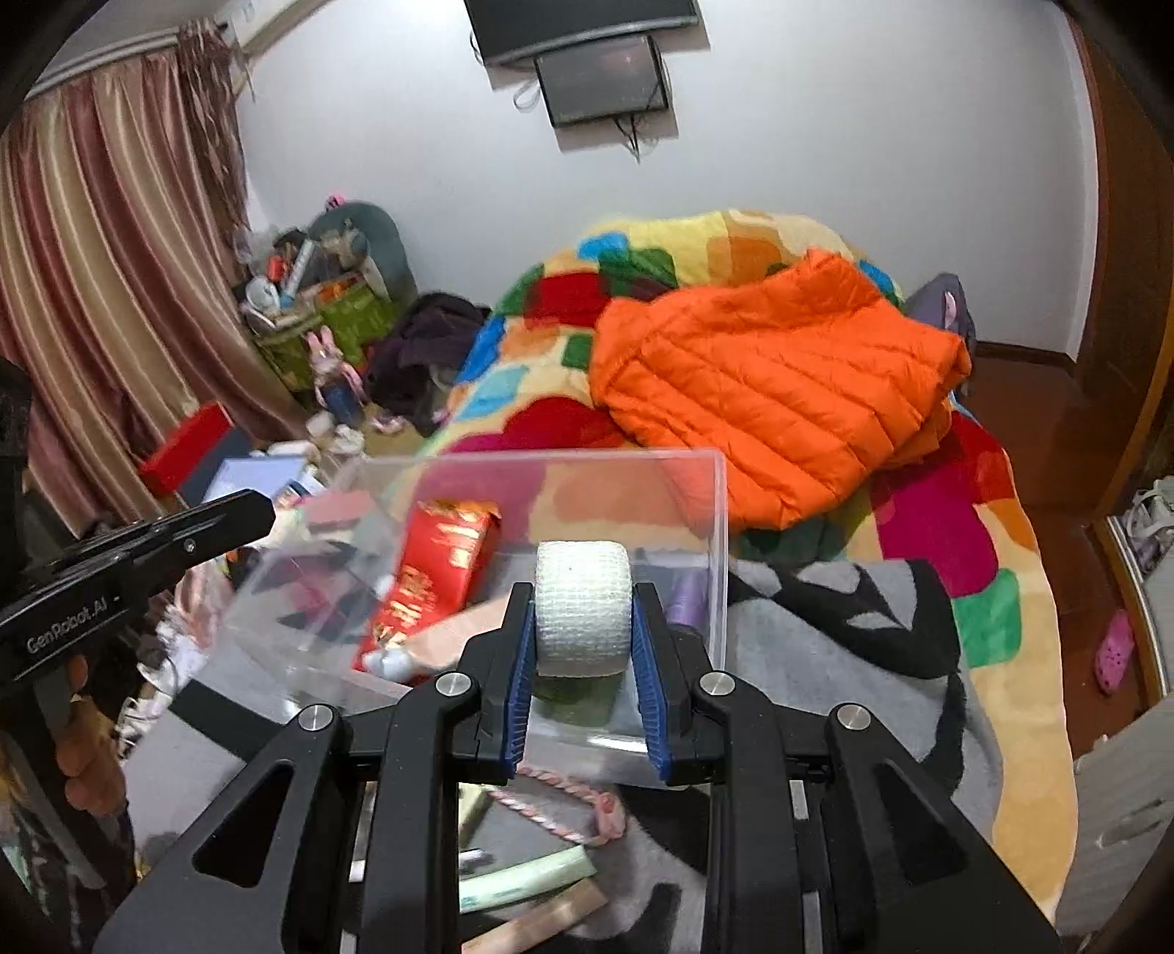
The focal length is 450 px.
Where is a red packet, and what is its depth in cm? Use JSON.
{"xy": [450, 538], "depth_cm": 27.2}
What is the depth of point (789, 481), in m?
0.386
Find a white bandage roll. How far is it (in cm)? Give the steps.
Position in the image: (580, 581)
Opposite edges: (583, 541), (583, 676)
Apparent size = 676 − 541 = 135 px
Physical size ≈ 3.6 cm
Depth = focal length × physical size / apparent size = 450 × 3.6 / 135 = 12.0 cm
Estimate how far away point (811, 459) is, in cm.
38.2
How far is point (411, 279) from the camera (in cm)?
168.6
